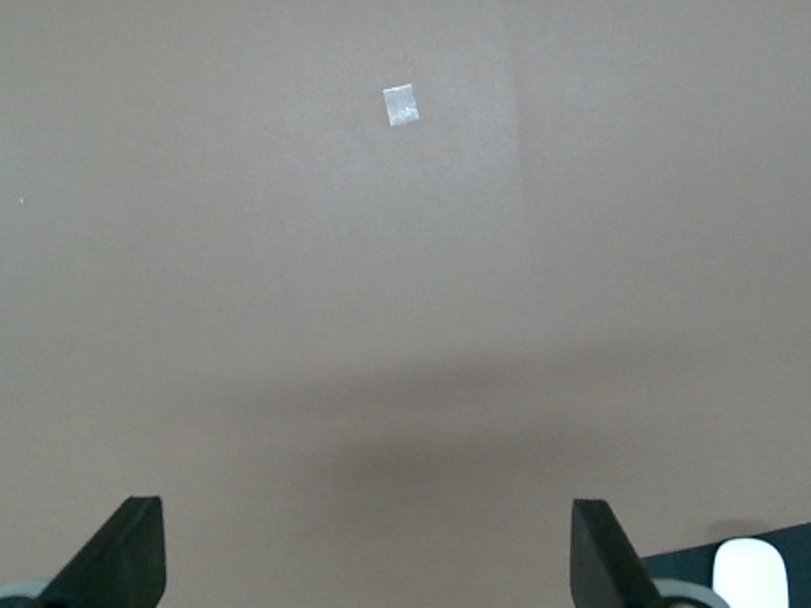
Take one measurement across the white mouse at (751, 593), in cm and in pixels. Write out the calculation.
Actual size ≈ 5.5 cm
Edges: (717, 593), (786, 593)
Apparent size = 786 - 717 = 69 px
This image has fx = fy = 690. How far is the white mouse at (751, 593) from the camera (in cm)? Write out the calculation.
Distance from the camera = focal length × actual size / apparent size = 690 × 5.5 / 69 = 55.0 cm
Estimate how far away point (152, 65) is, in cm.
56.4
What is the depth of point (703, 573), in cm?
56.3
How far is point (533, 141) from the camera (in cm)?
55.4
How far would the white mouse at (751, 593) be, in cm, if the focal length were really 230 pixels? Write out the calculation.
Distance from the camera = focal length × actual size / apparent size = 230 × 5.5 / 69 = 18.3 cm
